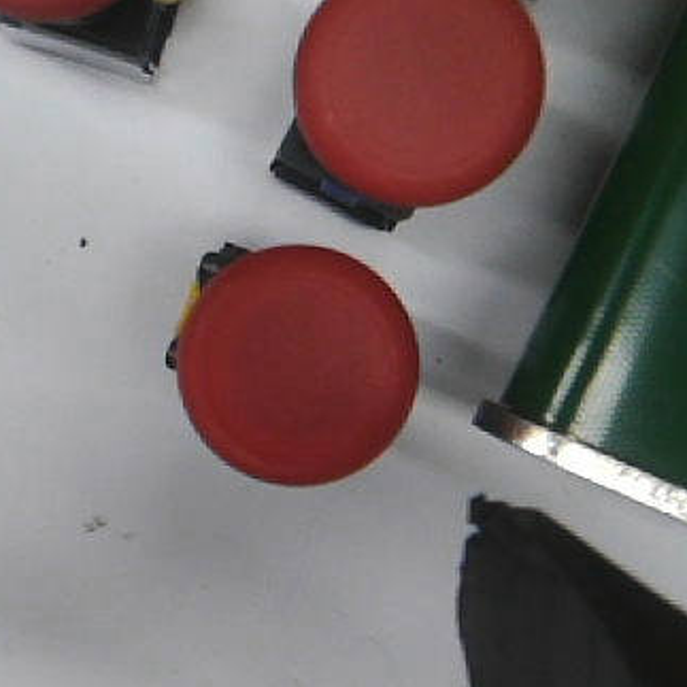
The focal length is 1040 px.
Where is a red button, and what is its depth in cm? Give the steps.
Pixel: (300, 358)
Edges: (177, 365), (417, 365)
Apparent size = 417 - 177 = 240 px
Actual size ≈ 3.8 cm
Depth = focal length × actual size / apparent size = 1040 × 3.8 / 240 = 16.5 cm
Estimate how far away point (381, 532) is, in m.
0.24
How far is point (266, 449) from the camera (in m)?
0.16
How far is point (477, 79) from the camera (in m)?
0.16
